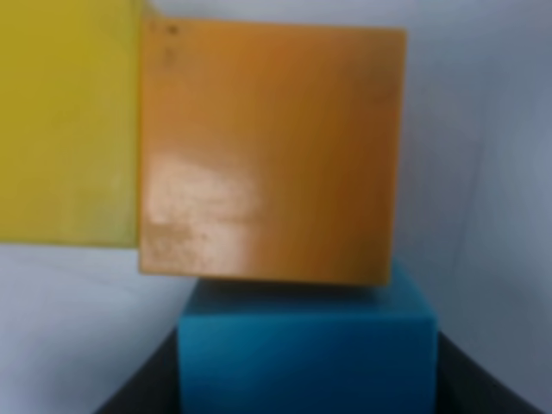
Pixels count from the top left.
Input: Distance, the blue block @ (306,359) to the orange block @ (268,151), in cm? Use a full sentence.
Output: Between the blue block @ (306,359) and the orange block @ (268,151), the distance is 3.8 cm.
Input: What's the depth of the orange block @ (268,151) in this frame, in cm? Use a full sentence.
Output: The estimated depth of the orange block @ (268,151) from the camera is 8.9 cm.
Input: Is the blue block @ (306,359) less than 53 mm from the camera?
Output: no
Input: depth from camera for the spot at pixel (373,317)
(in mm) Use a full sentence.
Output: Seen from the camera, the spot at pixel (373,317) lies at a depth of 92 mm.
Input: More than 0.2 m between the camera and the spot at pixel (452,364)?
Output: no
